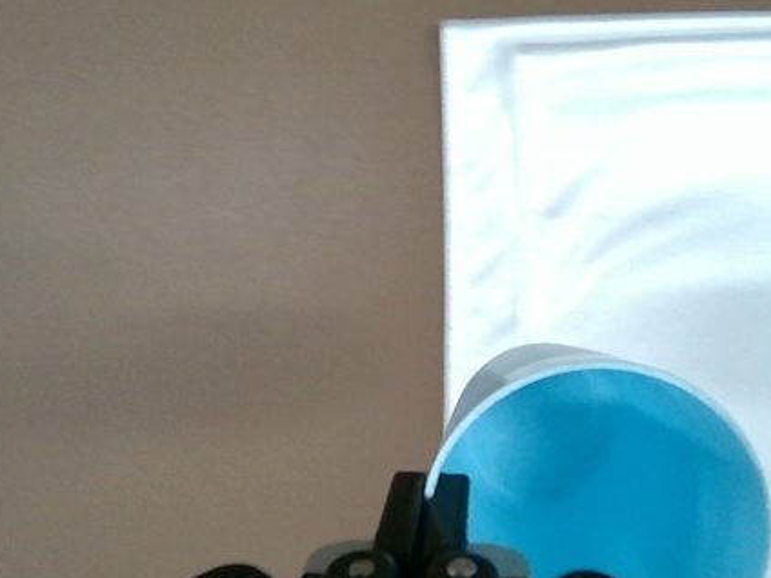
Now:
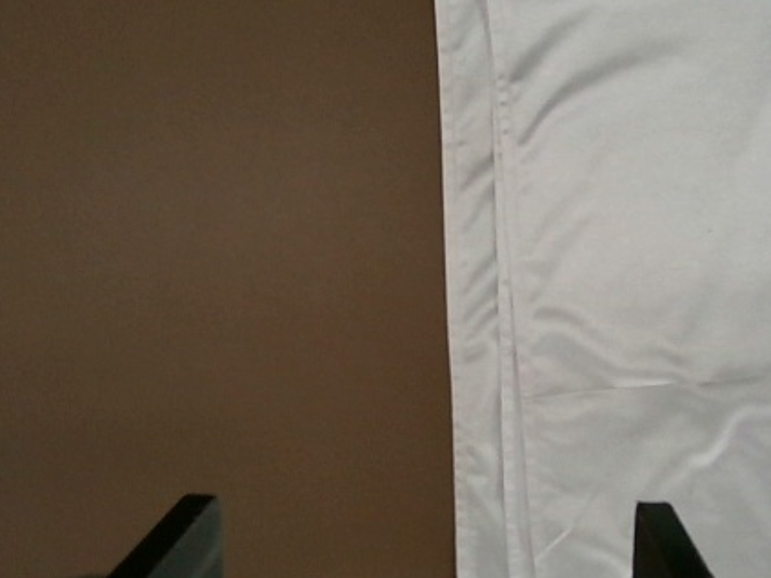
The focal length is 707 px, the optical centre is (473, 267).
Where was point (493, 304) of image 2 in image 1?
hidden
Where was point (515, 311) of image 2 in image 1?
hidden
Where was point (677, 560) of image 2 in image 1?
on the gripper
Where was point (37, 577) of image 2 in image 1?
out of view
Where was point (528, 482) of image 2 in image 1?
out of view
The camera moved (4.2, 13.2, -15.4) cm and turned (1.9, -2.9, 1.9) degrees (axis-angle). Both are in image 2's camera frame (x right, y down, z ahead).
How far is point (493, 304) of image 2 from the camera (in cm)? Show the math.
Match in image 1: hidden, so can't triangulate
Depth by eye ~ 57.2 cm
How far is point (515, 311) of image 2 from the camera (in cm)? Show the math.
Match in image 1: hidden, so can't triangulate
Depth by eye ~ 57.1 cm
